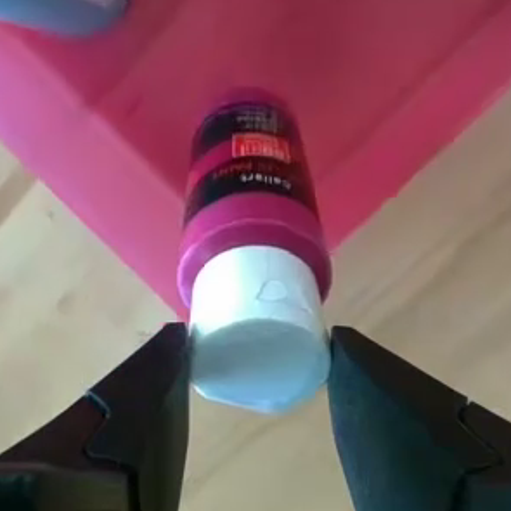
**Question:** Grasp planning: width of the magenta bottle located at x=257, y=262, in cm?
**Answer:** Around 3.0cm across.

